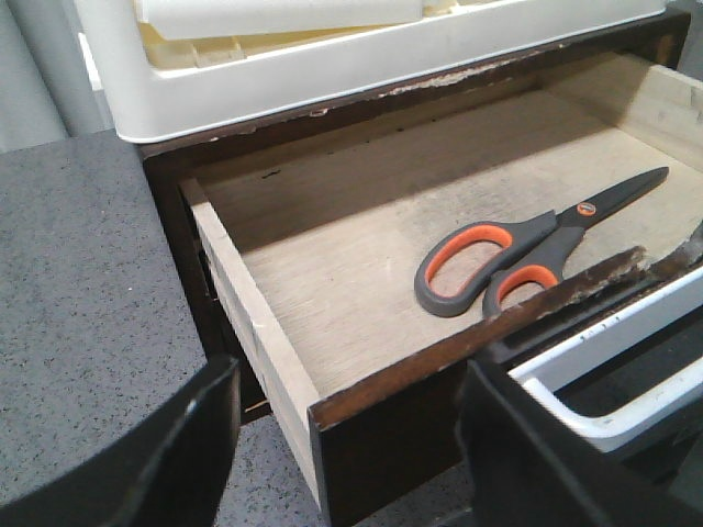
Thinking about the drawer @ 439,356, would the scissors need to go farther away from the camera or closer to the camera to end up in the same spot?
closer
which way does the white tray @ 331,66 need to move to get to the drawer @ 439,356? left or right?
right
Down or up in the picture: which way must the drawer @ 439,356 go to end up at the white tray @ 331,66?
up
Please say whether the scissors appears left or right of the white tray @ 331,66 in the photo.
right
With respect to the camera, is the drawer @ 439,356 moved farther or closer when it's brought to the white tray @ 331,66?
farther
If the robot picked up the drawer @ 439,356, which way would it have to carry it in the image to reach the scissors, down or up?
up
